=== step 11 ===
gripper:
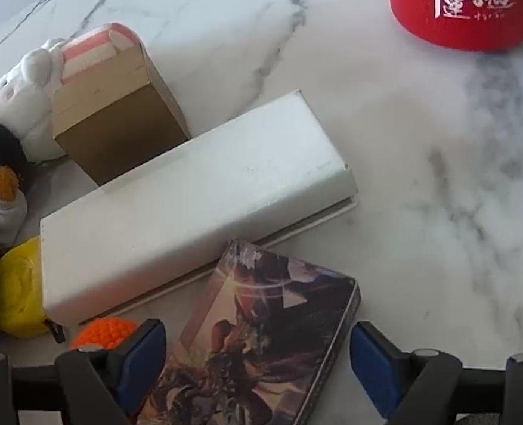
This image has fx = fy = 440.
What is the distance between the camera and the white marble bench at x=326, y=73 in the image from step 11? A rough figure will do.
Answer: I'd estimate 250 millimeters.
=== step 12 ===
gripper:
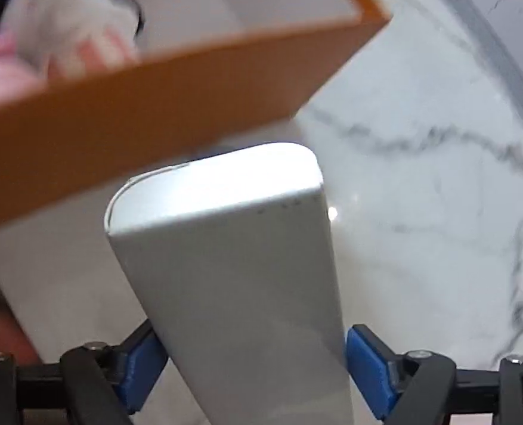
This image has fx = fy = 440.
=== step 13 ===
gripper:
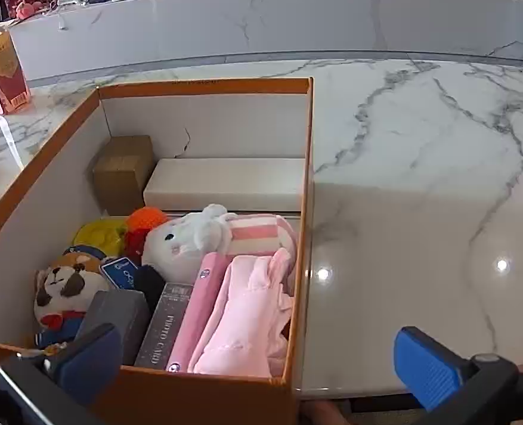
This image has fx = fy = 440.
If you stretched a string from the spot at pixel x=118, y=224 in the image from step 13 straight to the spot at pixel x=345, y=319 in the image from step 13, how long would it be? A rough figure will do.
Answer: approx 207 millimeters
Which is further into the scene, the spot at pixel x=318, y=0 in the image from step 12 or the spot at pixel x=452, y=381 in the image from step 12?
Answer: The spot at pixel x=318, y=0 in the image from step 12 is deeper.
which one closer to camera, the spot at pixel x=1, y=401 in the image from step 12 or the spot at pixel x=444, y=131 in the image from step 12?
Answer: The spot at pixel x=1, y=401 in the image from step 12 is closer to the camera.
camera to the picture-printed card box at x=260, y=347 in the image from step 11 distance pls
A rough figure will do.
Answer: The picture-printed card box at x=260, y=347 in the image from step 11 sits about 134 millimeters away.
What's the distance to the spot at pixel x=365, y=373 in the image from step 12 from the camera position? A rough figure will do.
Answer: The depth is 105 millimeters.
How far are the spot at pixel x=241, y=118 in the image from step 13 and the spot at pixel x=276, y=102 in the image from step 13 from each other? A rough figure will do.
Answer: Around 38 millimeters, point to point.
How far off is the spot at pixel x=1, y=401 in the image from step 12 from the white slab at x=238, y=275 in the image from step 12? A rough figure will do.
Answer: 57 millimeters or so.
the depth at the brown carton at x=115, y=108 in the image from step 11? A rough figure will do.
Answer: Roughly 205 millimeters from the viewpoint.
